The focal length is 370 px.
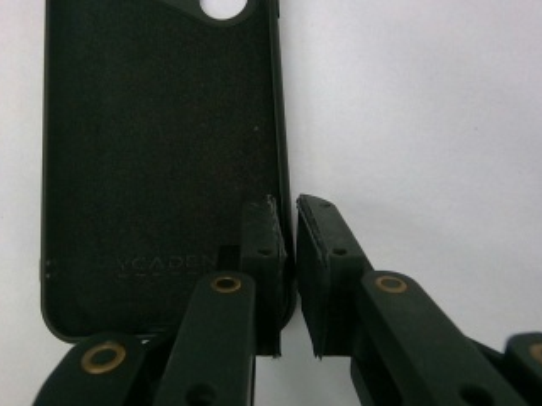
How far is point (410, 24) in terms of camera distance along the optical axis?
125 mm

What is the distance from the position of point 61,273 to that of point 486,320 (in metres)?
0.120

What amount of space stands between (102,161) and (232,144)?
34 millimetres

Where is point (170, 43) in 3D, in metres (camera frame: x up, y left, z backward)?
(0.043, 0.027, -0.097)

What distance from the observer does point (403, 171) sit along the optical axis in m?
0.119

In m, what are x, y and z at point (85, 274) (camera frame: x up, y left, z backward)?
(-0.018, 0.047, -0.090)

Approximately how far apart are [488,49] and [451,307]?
8.3cm

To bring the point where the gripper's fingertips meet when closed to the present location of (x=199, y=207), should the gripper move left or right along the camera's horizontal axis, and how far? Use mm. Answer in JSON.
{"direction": "left", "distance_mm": 22}

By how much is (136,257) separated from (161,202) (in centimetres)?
1.5

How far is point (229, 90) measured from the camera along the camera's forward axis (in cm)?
9.6

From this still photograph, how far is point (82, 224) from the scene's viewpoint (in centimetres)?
9.2

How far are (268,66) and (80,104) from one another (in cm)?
5.1

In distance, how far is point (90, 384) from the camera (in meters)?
0.050

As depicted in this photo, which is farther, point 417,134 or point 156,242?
point 417,134

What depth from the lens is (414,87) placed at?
12.2 centimetres

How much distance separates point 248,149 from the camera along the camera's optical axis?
9.4 cm

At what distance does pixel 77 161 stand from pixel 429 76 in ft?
0.362

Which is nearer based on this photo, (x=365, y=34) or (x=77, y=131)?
(x=77, y=131)

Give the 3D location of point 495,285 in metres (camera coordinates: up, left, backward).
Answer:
(-0.025, -0.067, -0.113)

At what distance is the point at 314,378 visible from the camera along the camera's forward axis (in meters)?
0.111

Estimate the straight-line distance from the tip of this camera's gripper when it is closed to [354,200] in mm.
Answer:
25

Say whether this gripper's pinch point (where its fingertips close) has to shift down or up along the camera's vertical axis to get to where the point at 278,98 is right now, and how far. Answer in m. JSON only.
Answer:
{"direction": "up", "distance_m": 0.035}

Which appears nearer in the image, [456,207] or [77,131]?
[77,131]

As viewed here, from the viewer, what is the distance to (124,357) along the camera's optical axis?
0.180 ft

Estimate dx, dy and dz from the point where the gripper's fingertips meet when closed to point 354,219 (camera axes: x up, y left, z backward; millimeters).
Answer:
(1, -23, -5)
